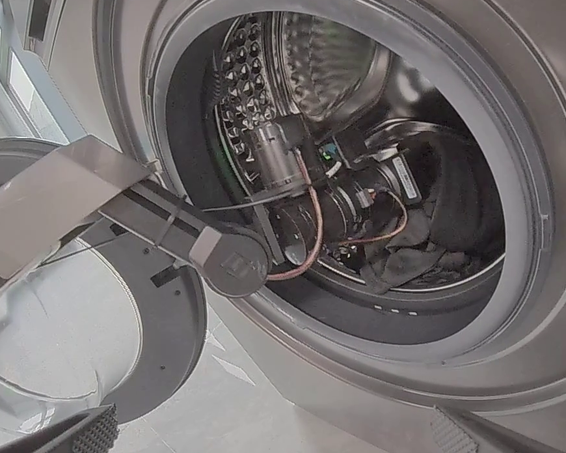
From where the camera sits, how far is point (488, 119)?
12.3 cm

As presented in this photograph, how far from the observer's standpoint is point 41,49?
323mm

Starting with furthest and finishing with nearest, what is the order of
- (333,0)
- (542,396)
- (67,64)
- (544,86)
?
(67,64), (542,396), (333,0), (544,86)

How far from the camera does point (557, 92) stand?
0.102 metres

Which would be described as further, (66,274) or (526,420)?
(66,274)

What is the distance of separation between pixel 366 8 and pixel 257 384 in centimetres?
76.3

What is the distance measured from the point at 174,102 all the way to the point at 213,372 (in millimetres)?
749

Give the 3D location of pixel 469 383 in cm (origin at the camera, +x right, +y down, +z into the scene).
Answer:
(15.2, 12.5, 23.7)

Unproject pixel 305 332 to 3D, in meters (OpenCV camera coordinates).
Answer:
(0.026, 0.122, 0.378)

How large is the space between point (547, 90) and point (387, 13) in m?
0.069

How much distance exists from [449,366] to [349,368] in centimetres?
13.8

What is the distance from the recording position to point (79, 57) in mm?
282

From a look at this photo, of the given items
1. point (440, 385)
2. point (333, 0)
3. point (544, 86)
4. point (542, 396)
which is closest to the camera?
point (544, 86)

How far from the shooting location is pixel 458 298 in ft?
0.889

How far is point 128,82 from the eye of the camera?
0.896 feet

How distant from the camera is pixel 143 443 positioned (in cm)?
70.0

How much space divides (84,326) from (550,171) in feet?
1.548

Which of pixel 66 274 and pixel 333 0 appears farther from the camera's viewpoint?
pixel 66 274

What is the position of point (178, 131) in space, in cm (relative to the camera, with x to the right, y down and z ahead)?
(-9.3, -8.6, 29.0)

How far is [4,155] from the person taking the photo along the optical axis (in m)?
0.294

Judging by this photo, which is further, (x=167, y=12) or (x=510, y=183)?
(x=167, y=12)

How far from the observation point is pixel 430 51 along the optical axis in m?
0.120

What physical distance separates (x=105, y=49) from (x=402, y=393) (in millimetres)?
432
